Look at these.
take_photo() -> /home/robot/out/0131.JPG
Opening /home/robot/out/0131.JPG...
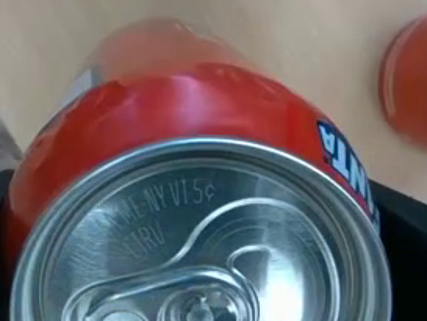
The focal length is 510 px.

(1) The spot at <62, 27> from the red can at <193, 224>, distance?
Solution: 6.4 in
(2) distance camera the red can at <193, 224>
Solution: 2.9 in
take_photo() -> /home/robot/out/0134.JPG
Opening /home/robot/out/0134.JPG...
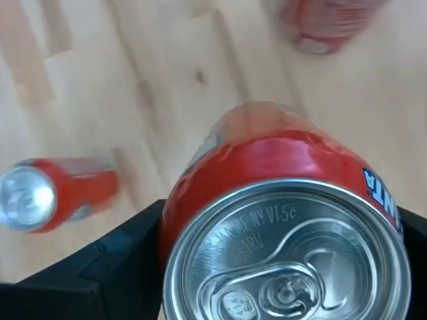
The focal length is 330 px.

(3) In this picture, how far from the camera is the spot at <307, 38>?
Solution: 7.9 in
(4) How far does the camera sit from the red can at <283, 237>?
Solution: 2.8 in
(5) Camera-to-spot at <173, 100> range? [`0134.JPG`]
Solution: 15.7 in
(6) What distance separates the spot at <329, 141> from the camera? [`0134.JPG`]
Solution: 3.2 in
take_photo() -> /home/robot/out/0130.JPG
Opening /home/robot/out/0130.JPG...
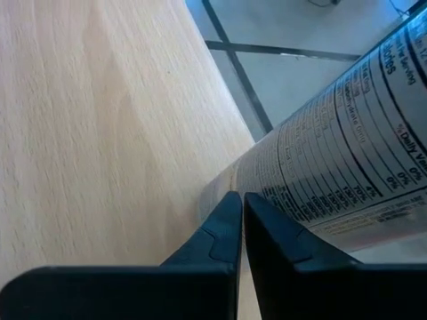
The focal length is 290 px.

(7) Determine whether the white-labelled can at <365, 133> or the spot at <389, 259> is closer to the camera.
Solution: the white-labelled can at <365, 133>
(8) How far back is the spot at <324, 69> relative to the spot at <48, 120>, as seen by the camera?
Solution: 88.0 in
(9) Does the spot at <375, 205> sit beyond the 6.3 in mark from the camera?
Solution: no
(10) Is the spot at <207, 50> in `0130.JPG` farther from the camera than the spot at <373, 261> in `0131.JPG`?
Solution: yes
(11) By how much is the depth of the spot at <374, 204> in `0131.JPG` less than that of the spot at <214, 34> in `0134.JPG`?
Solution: 11.8 in
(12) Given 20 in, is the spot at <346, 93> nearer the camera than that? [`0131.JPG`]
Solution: yes
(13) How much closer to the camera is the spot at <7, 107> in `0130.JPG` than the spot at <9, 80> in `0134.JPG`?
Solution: 11.2 in
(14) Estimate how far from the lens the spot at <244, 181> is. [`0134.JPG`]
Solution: 2.8 in
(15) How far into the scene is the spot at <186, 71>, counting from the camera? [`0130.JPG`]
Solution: 8.2 in
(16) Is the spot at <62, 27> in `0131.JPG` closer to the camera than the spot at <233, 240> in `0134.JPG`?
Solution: no
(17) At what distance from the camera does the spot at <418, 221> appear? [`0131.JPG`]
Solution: 3.4 in
